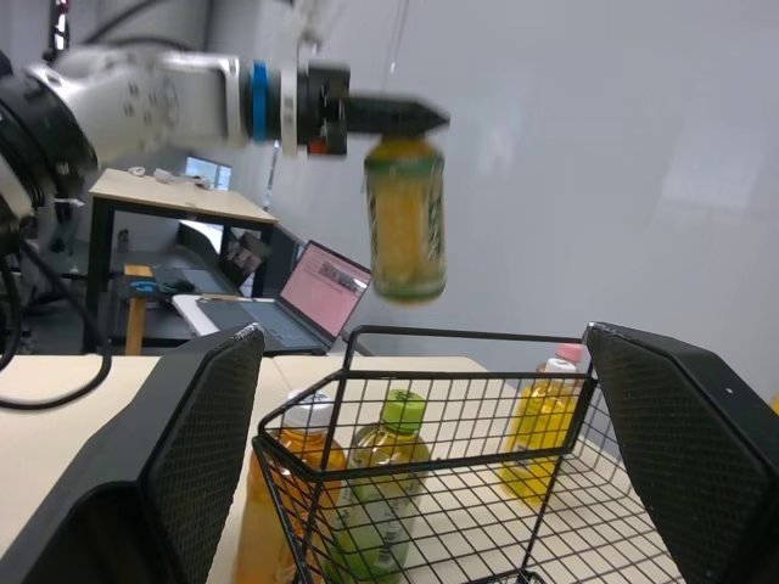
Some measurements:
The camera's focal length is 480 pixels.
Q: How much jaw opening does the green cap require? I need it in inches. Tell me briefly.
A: Around 1.1 inches, I'd say.
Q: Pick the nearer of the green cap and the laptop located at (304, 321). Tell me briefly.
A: I'd say the green cap.
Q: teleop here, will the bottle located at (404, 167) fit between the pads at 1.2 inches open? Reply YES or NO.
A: NO.
